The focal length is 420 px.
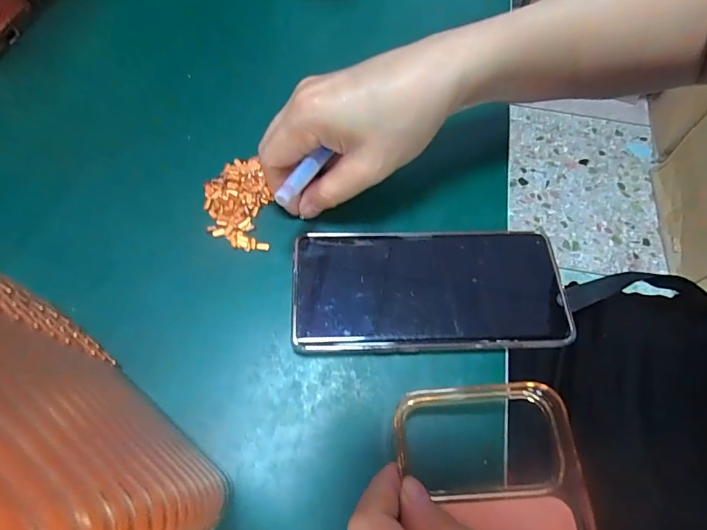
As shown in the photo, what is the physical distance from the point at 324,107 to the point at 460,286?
12.8 cm

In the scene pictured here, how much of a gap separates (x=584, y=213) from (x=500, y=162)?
1135 mm

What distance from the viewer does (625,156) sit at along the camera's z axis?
138.7 centimetres

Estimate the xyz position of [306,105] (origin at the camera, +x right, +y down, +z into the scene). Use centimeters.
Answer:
(-2.5, -8.4, 22.1)

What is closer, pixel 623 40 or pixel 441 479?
pixel 441 479

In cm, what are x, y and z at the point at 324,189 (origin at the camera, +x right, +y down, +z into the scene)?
(-1.8, -4.6, 25.6)

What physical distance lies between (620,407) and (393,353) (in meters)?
0.241

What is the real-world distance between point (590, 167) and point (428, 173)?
1.284 m

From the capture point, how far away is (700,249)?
45.56 inches

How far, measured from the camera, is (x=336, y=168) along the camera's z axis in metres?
0.248

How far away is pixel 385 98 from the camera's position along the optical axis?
22.0cm

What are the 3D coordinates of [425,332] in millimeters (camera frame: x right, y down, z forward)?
(41, 39, 240)

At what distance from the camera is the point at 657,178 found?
1368mm

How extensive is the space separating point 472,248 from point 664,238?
4.187 ft

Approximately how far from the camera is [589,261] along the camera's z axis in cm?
118.1

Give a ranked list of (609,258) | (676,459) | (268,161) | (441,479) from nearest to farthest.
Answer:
(441,479) < (268,161) < (676,459) < (609,258)

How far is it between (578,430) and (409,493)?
24.9 cm

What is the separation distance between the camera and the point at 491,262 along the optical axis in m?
0.260

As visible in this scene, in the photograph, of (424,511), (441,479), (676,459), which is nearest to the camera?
(424,511)

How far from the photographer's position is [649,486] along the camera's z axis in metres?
0.330

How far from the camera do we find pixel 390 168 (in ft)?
0.785

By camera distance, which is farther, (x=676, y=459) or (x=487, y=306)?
(x=676, y=459)

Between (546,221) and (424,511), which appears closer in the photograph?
(424,511)
